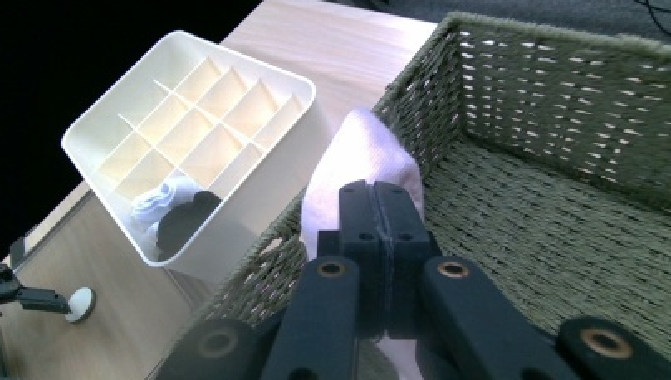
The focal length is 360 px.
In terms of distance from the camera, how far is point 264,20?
0.545 metres

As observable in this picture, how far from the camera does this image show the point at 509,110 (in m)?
0.259

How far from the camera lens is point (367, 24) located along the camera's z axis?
448 millimetres

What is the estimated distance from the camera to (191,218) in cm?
28.9

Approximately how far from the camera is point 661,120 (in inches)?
7.41

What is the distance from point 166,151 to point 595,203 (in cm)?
39.8

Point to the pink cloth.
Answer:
(352, 168)

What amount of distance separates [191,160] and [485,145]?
28.0 cm

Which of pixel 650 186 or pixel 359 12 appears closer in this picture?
pixel 650 186

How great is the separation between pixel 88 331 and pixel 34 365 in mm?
68

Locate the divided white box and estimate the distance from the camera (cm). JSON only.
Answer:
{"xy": [195, 131], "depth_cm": 40.9}

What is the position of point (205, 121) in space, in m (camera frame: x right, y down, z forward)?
(-0.149, -0.078, 0.412)

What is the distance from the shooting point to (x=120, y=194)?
38.1 centimetres

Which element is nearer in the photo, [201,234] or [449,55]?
[449,55]

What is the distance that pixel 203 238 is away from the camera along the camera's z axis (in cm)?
27.4

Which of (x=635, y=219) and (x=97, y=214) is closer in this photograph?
(x=635, y=219)

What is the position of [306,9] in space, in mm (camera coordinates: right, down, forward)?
(-42, -261, 517)

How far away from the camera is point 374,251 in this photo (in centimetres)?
8.0

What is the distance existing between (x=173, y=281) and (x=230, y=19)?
1.245 metres
